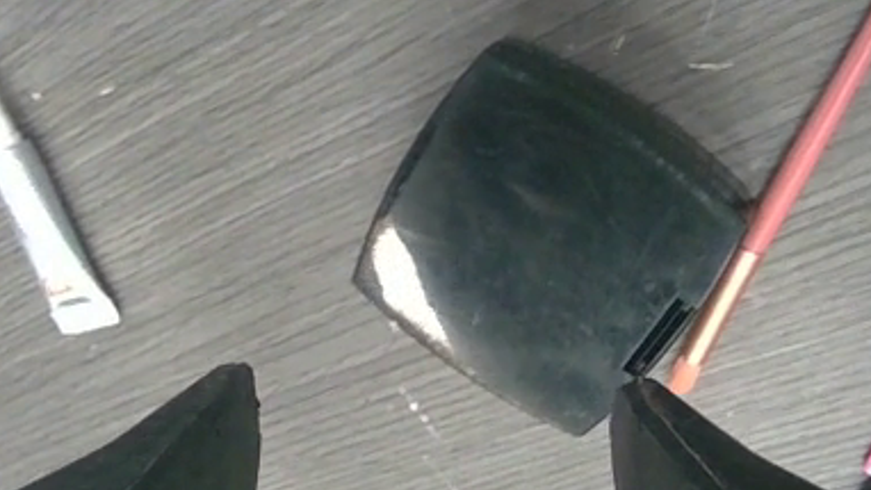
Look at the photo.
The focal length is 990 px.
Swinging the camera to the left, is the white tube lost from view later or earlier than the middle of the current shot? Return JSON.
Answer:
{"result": "later"}
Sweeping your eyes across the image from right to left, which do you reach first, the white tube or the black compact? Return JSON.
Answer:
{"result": "the black compact"}
